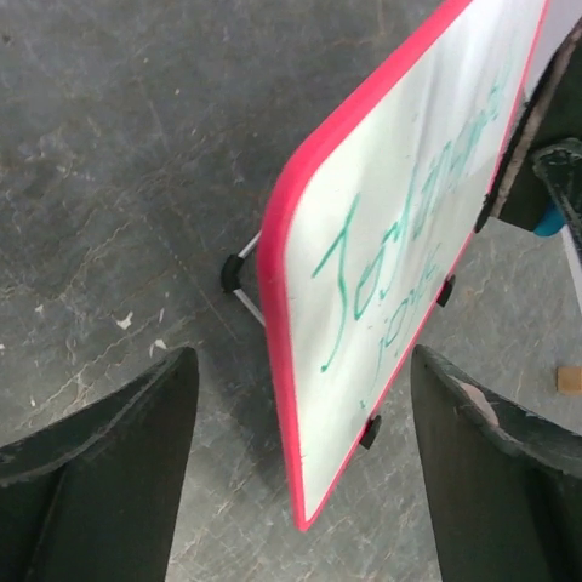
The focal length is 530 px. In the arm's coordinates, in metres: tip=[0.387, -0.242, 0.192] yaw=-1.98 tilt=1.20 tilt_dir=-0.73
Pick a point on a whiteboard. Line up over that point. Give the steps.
Whiteboard: pixel (377, 199)
Where the gripper would land: (96, 380)
Gap right in the picture: about 0.041 m
Gap up in the picture: about 0.060 m
Picture right, in the arm's axes = (cos(yaw), sin(yaw)) = (cos(-1.98), sin(-1.98)) = (-0.398, -0.917)
Picture up, in the arm's axes = (-sin(yaw), cos(yaw)) = (0.917, -0.398)
Move = gap right * picture right + gap up * picture up = 0.041 * (-0.398, -0.917) + 0.060 * (0.917, -0.398) = (0.039, -0.061) m
Target = tip + move = (0.387, -0.242) + (0.039, -0.061) = (0.426, -0.303) m
Distance to move = sqrt(0.039^2 + (-0.061)^2) = 0.072 m
Lined up before the move (within 0.02 m)? 0.072 >= 0.02, so no
